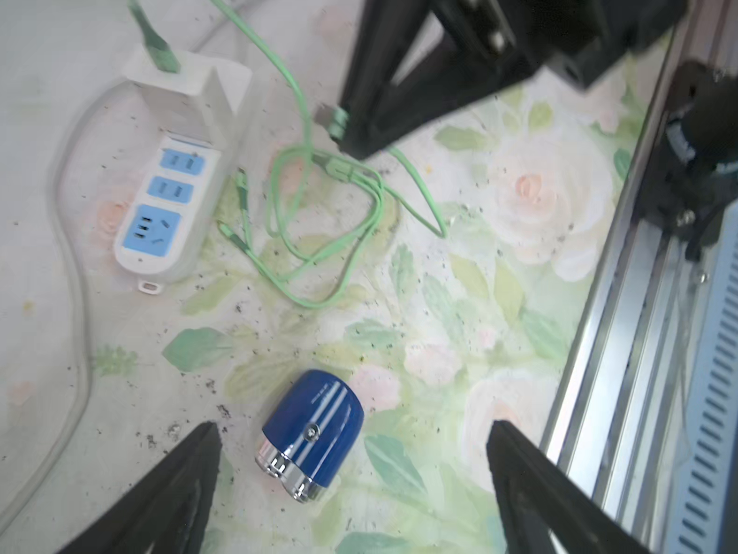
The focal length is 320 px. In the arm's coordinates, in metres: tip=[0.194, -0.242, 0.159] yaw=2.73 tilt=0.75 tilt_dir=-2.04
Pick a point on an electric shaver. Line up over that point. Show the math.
Electric shaver: at (311, 434)
Where the gripper would land: (348, 397)
Error right in the image ≈ -0.024 m
Error up in the image ≈ -0.020 m
Image right, in the arm's axes = (cos(yaw), sin(yaw)) = (cos(2.73), sin(2.73)) = (-0.916, 0.400)
Image up, in the arm's axes = (-sin(yaw), cos(yaw)) = (-0.400, -0.916)
Move = error right × image right + error up × image up = -0.024 × (-0.916, 0.400) + (-0.020) × (-0.400, -0.916) = (0.030, 0.009) m
Goal = tip + move = (0.194, -0.242) + (0.030, 0.009) = (0.224, -0.233) m
Length of the move = √(0.030² + 0.009²) = 0.031 m
Lined up before the move (within 0.02 m)? 0.031 ≥ 0.02, so no
